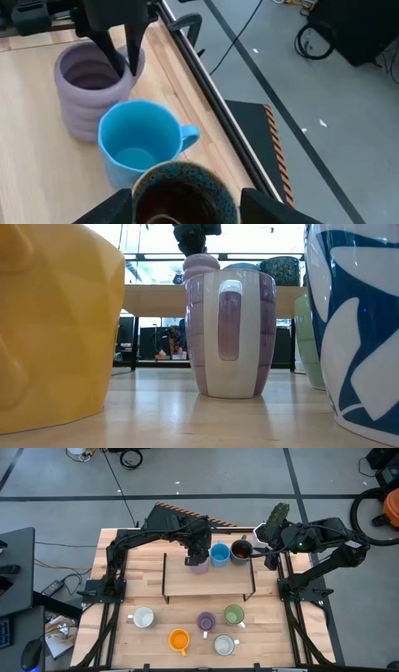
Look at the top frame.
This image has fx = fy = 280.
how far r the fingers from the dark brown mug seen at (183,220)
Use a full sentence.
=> The dark brown mug seen at (183,220) lies roughly 233 millimetres from the fingertips.
